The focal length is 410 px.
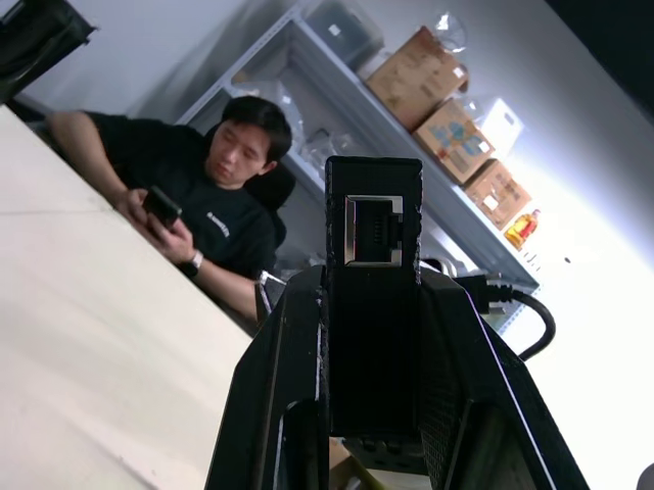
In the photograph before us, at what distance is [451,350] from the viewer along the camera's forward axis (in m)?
0.066

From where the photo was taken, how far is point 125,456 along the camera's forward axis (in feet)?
0.851

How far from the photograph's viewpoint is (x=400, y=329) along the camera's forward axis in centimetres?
8.3

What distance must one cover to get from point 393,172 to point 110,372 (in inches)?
12.67

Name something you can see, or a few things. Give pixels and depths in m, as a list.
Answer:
- seated person (214,194): 1.106 m
- box (373,305): 0.084 m

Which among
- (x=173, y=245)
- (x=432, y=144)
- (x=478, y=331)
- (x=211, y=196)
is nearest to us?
(x=478, y=331)

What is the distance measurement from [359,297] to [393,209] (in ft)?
0.065

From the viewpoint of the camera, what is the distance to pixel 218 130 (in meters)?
1.041

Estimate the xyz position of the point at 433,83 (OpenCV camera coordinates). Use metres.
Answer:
(0.401, -0.617, 1.507)

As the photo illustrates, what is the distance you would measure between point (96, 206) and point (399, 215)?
65.4cm

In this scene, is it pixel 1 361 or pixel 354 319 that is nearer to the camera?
pixel 354 319

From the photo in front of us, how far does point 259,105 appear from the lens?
100.6 cm

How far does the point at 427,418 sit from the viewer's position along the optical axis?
2.97 inches

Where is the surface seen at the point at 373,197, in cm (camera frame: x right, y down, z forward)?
(1.0, -1.0, 8.5)

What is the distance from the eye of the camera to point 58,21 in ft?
1.833

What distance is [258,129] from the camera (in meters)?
1.009

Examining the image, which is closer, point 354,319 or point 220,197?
point 354,319
